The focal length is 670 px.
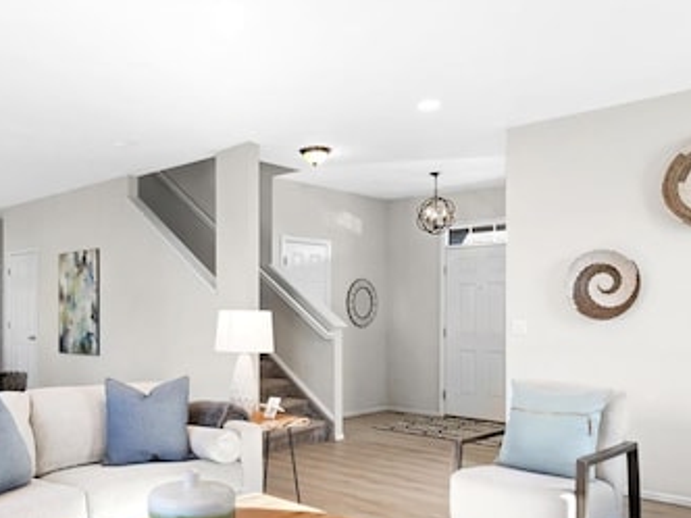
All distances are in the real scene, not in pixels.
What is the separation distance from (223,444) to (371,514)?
118 centimetres

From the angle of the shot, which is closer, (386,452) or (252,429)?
(252,429)

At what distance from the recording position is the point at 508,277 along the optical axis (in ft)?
18.1

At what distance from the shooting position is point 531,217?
17.7 feet

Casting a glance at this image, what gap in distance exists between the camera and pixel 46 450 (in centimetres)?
321

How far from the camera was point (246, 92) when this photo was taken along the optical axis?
4.50 metres

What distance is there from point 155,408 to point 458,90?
283 centimetres

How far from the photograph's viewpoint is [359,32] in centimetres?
365

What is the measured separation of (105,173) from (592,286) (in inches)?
189

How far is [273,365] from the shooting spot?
705cm

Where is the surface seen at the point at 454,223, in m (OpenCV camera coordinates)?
(1.27, -0.40, 8.37)

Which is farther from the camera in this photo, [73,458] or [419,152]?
[419,152]

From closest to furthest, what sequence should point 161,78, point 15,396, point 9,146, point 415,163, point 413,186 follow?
point 15,396 < point 161,78 < point 9,146 < point 415,163 < point 413,186

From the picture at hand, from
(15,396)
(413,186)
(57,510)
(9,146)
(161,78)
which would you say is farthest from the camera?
(413,186)

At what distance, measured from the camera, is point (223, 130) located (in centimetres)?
538

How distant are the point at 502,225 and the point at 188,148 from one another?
3.94 metres

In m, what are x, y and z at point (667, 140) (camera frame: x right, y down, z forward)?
(2.09, -0.76, 4.86)

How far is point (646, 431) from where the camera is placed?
479 centimetres

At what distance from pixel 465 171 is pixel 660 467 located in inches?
143

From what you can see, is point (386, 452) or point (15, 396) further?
point (386, 452)

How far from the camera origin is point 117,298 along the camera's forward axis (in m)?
7.10

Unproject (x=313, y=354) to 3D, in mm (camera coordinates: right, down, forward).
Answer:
(-354, 1008, 6984)

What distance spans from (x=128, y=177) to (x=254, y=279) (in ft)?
7.65
